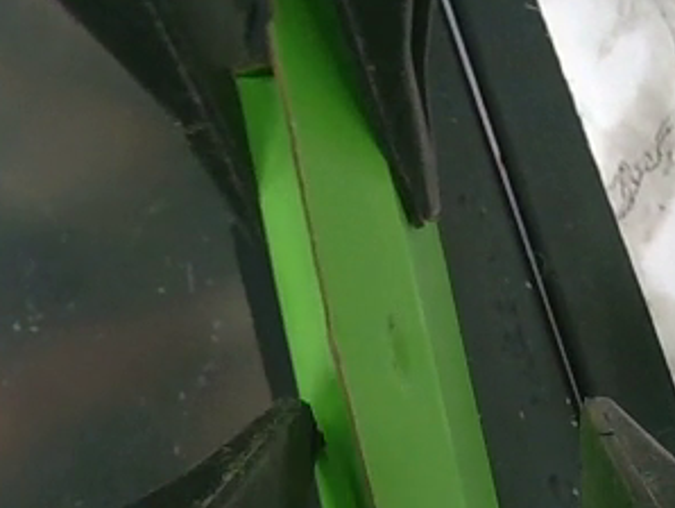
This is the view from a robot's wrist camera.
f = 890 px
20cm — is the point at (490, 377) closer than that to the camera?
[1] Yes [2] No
[2] No
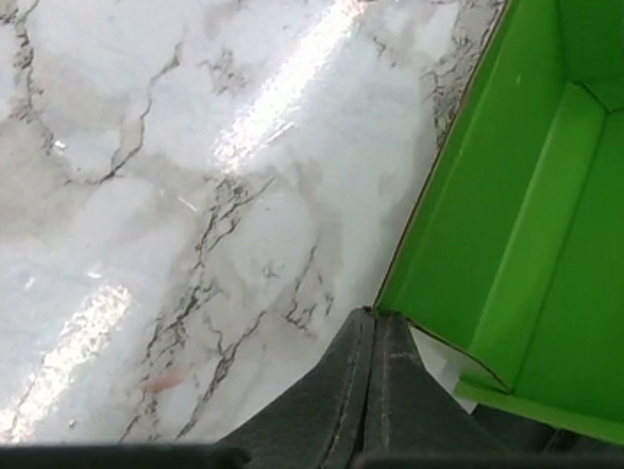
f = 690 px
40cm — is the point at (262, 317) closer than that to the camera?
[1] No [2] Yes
[2] Yes
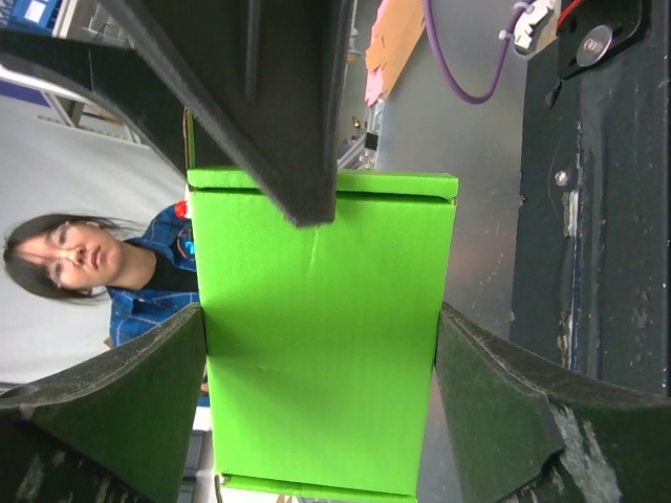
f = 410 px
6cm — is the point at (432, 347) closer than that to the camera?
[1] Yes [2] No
[2] No
